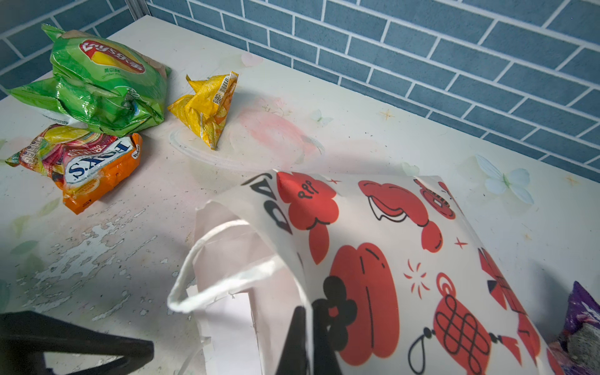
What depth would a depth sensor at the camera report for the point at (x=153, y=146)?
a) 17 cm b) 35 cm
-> b
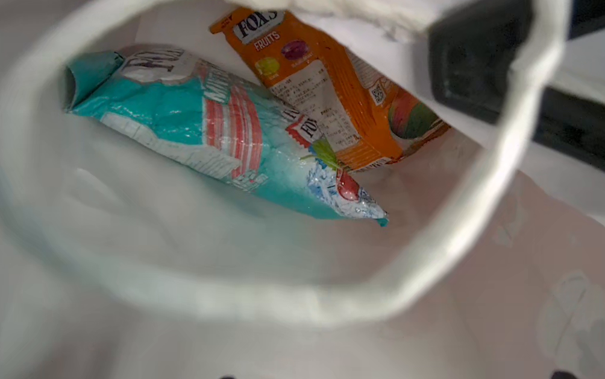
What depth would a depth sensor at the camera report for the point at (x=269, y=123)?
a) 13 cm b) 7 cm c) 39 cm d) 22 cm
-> d
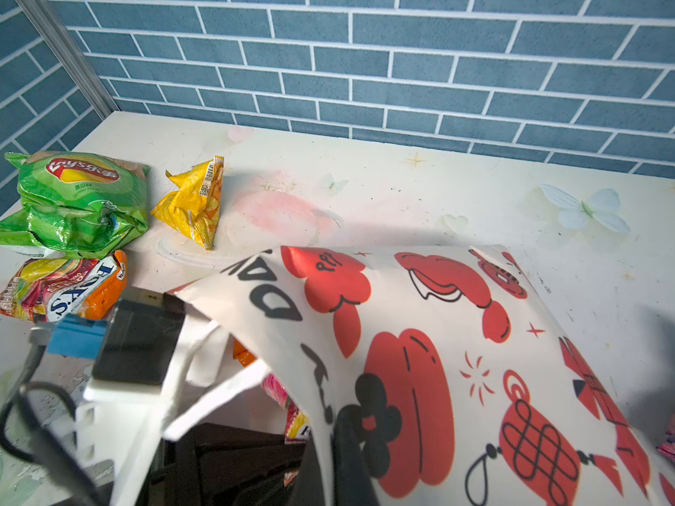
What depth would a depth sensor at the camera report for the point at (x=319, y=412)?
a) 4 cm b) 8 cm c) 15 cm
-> b
